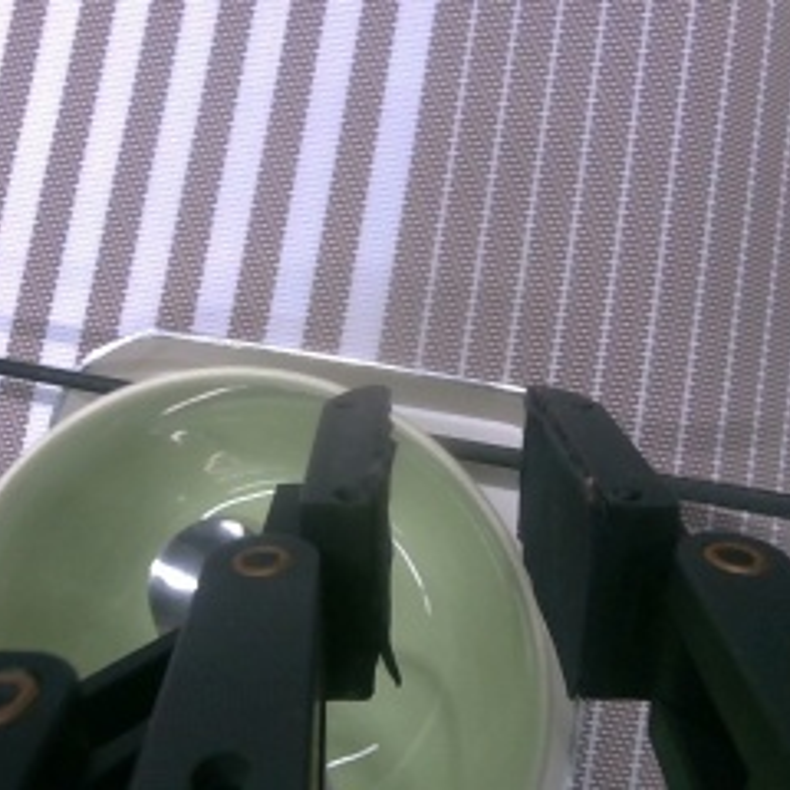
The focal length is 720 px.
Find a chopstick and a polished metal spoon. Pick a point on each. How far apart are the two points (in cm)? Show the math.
Chopstick: pixel (738, 498), depth ≈ 17.3 cm
Polished metal spoon: pixel (176, 567), depth ≈ 18.8 cm
Difference in the image plane ≈ 14.2 cm
Depth difference = 18.8 − 17.3 = 1.5 cm
Straight-line distance = √(difference in the image plane² + depth difference²) = √(14.2² + 1.5²) = 14.3 cm
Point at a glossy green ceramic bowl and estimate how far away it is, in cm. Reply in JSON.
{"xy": [176, 452], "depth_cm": 17.0}
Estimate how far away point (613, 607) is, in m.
0.076
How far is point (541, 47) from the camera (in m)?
0.214
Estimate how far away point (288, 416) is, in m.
0.156
